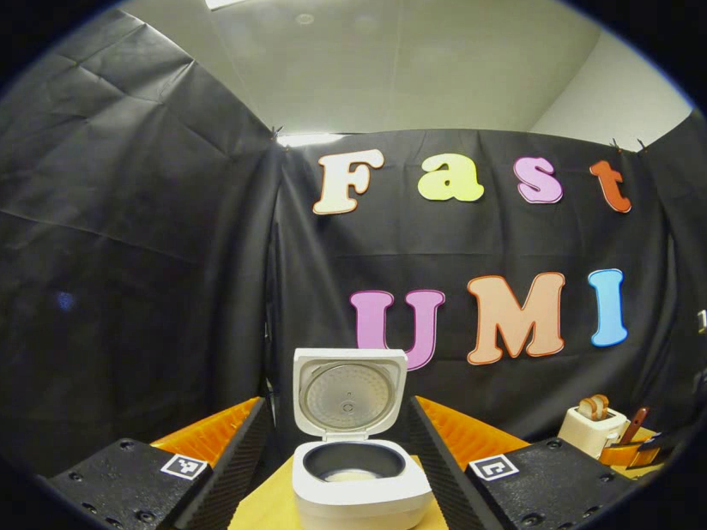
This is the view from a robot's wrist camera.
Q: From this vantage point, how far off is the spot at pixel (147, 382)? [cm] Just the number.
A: 39.2
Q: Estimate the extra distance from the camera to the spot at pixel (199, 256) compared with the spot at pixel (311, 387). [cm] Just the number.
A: 15.2
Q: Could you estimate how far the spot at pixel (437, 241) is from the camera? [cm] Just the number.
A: 87.3
